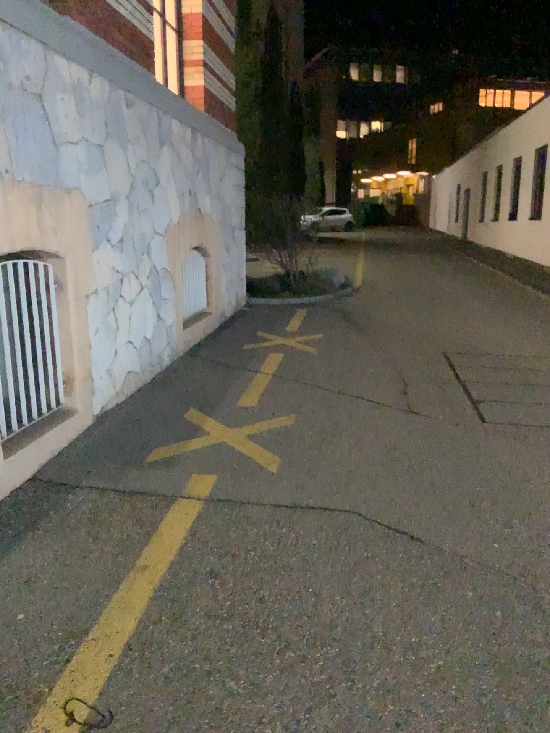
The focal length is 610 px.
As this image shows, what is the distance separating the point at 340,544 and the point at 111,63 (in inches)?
144

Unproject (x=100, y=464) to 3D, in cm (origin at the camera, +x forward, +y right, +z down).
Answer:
(353, -101, 61)

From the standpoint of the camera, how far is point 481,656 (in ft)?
6.84

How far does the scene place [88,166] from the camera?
3.95 meters

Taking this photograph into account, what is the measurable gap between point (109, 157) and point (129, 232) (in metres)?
0.57

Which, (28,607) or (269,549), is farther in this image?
(269,549)

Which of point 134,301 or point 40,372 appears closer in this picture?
point 40,372

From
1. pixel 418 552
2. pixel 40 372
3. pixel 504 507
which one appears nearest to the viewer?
pixel 418 552

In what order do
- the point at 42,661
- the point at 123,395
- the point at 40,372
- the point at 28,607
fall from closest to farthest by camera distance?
the point at 42,661 < the point at 28,607 < the point at 40,372 < the point at 123,395

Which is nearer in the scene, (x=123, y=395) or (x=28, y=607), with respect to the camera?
(x=28, y=607)

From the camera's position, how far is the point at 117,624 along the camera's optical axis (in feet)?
7.21

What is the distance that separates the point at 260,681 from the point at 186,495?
1.35m

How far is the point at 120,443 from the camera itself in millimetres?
3826

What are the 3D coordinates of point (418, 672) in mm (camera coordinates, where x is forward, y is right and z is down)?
(2002, 476, 1037)

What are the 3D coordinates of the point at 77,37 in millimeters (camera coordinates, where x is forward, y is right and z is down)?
(3779, -1222, -1999)

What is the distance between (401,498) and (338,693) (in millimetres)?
1380

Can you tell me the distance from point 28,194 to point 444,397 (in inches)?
130

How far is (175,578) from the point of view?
2.47m

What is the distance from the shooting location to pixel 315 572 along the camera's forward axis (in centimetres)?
254

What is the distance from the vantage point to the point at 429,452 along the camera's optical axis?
3.75 meters

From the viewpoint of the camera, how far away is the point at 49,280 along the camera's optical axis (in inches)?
141

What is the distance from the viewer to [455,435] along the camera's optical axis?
13.2ft

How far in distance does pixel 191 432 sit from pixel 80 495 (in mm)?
1012
